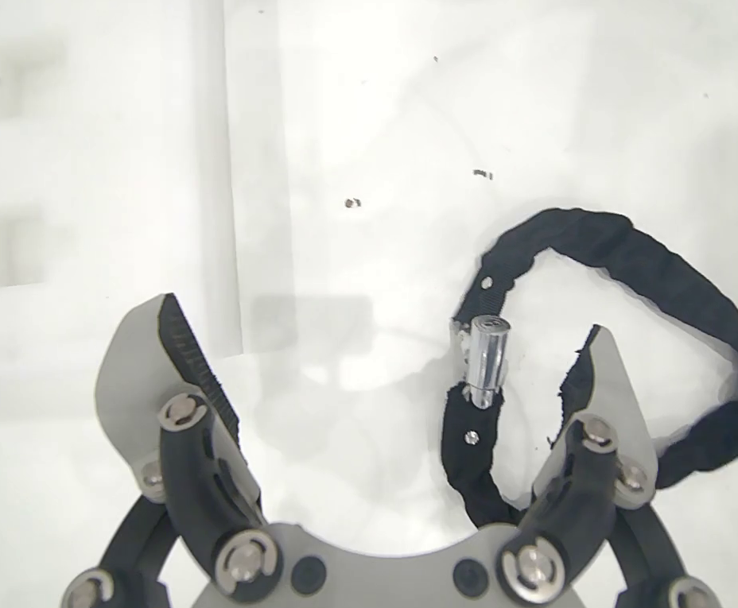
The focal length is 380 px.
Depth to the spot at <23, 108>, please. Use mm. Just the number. 203
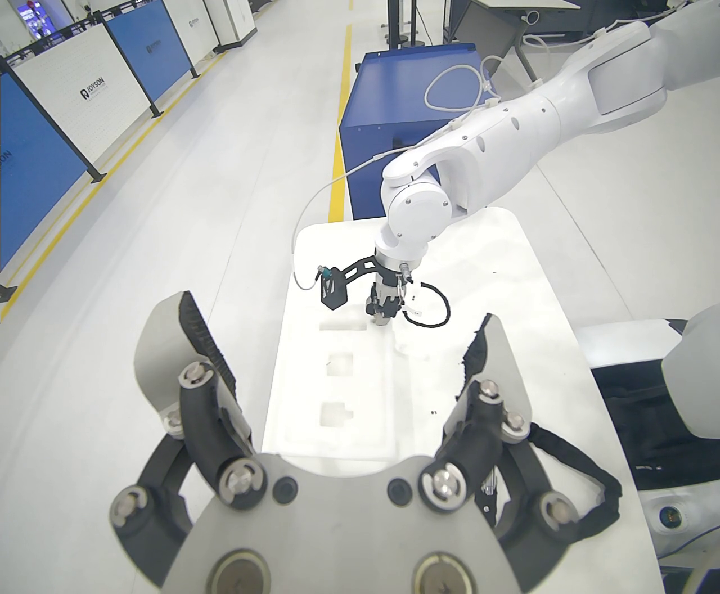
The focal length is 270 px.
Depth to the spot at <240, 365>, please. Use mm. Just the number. 1260
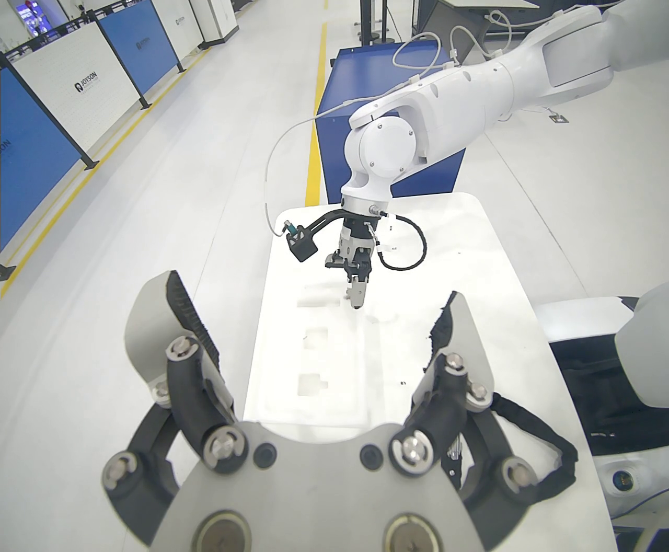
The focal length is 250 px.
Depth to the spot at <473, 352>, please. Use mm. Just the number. 90
